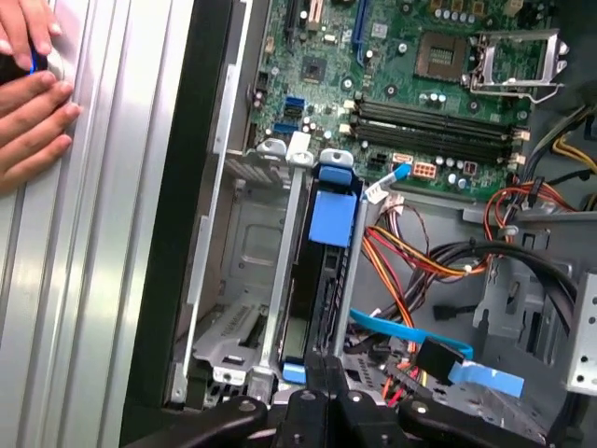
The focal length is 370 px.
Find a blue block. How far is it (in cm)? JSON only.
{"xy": [330, 229], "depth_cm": 19.4}
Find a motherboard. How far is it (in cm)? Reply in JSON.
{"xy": [366, 75], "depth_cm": 33.3}
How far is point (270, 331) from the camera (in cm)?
19.9
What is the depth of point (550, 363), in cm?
25.5
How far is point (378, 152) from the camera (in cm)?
32.4
